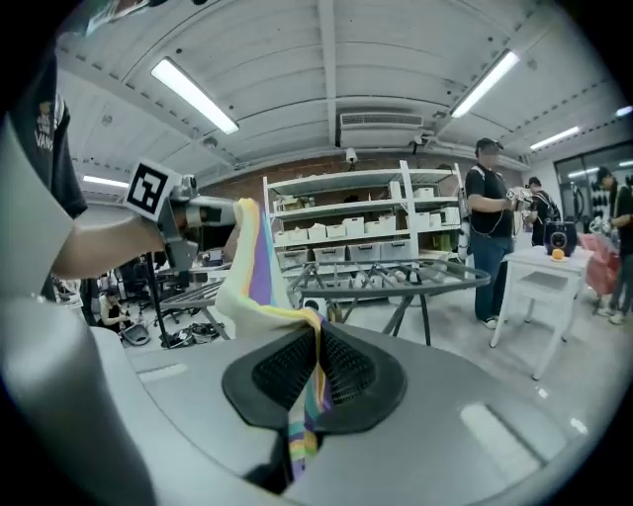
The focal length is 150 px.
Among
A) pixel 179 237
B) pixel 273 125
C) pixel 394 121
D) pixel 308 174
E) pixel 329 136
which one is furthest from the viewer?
pixel 308 174

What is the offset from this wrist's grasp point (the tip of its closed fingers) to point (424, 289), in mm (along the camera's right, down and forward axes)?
(278, 48, 225)

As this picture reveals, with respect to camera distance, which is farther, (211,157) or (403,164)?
(211,157)

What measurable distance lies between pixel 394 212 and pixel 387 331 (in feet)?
7.974

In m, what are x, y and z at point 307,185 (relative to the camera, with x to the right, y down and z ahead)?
(-0.180, -0.960, 2.111)

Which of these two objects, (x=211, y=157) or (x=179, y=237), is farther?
(x=211, y=157)

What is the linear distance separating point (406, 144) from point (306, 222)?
2339mm

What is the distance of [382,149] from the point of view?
2.236 m

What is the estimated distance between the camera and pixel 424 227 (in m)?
1.816

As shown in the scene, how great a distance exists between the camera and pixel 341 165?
96.96 inches

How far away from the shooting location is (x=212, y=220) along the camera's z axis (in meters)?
0.176

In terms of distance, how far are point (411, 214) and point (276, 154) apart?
2.590m

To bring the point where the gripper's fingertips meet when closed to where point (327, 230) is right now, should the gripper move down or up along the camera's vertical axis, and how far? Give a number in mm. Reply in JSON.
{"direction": "up", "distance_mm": 300}

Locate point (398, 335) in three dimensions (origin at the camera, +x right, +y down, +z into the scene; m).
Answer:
(0.784, 0.854, 1.271)

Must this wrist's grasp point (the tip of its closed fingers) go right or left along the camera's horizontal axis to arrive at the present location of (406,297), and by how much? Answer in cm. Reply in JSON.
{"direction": "right", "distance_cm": 23.7}

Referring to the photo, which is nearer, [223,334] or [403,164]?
[223,334]

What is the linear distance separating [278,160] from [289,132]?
1.731 ft

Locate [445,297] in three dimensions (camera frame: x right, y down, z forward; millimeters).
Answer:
(1834, 700, 1739)

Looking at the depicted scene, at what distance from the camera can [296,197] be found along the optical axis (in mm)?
2533

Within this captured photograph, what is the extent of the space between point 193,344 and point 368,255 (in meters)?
2.414

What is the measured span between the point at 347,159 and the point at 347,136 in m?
0.510

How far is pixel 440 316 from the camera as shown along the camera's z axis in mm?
1366

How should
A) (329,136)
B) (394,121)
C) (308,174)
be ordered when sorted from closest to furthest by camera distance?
(394,121)
(329,136)
(308,174)

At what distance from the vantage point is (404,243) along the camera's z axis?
178.1 centimetres

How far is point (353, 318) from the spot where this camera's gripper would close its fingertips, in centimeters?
186.8

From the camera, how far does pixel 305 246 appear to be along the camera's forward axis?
2201 millimetres

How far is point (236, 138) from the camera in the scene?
2.003 m
